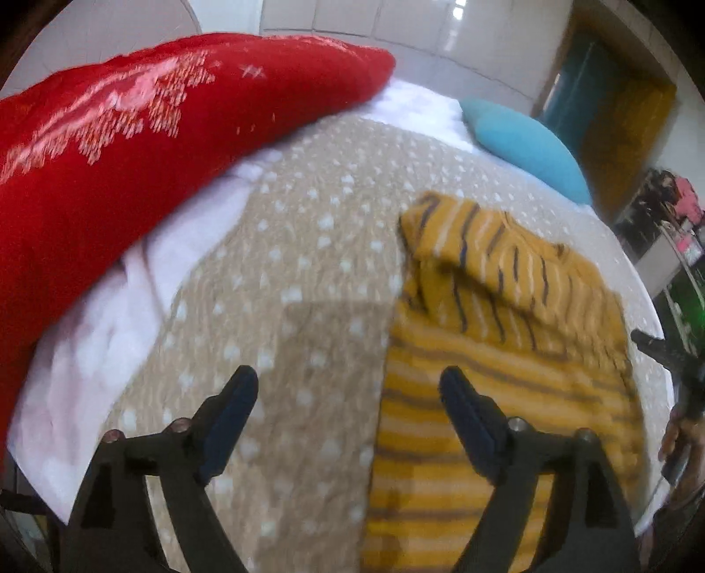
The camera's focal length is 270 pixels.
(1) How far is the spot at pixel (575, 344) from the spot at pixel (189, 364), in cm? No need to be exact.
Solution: 36 centimeters
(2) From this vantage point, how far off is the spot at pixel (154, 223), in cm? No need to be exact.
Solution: 21 centimeters
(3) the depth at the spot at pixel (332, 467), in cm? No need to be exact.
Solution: 14 centimeters
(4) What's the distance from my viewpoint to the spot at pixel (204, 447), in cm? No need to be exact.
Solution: 6 centimeters
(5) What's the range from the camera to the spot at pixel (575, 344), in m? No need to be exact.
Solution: 0.22 meters
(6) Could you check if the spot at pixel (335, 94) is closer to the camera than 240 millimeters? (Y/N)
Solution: N
